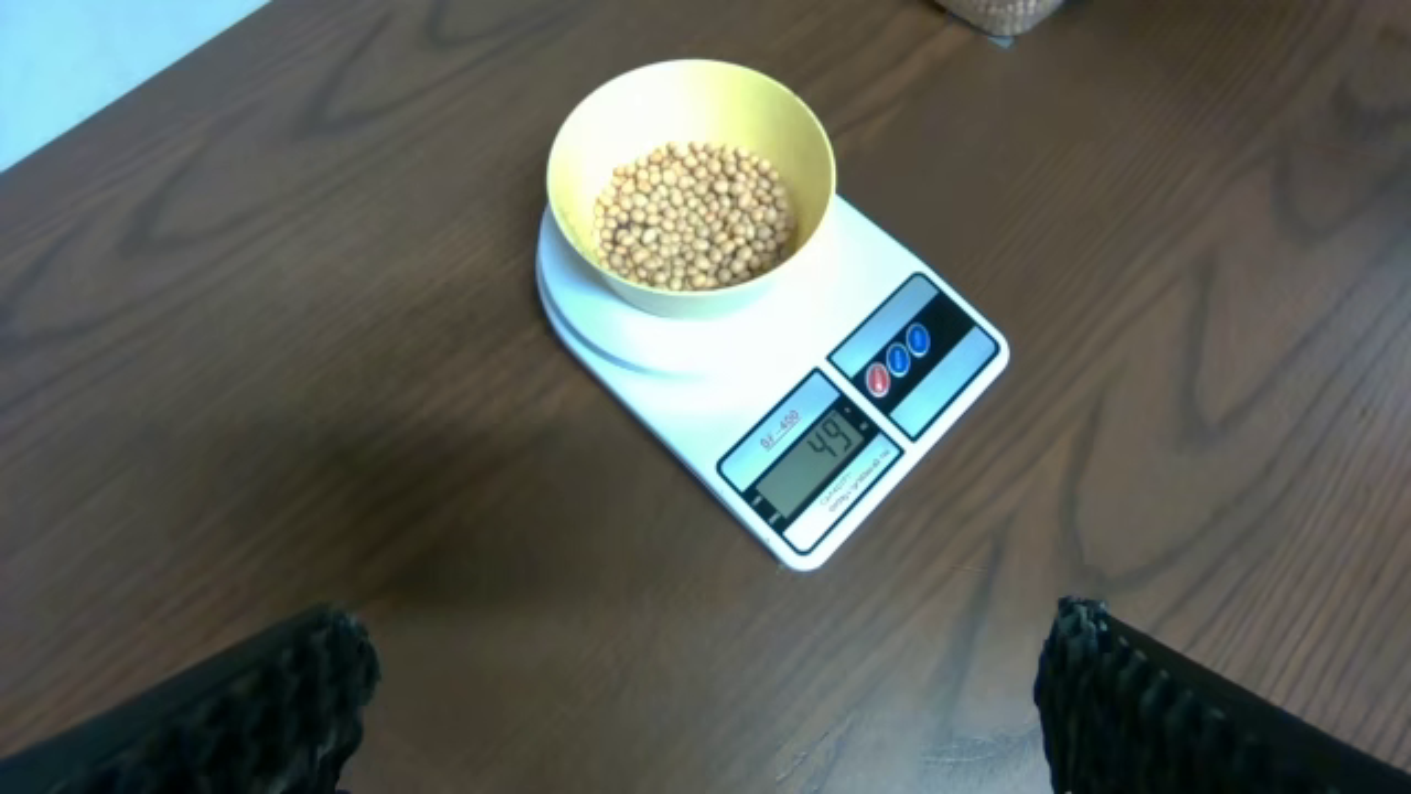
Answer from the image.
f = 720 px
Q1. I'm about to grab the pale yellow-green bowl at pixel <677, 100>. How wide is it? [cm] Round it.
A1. 12 cm

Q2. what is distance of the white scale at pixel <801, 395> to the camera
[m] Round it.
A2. 0.32 m from the camera.

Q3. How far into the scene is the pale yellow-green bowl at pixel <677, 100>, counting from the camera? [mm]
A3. 326 mm.

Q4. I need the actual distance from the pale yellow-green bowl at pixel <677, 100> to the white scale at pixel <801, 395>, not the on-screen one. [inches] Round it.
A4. Approximately 6 in.

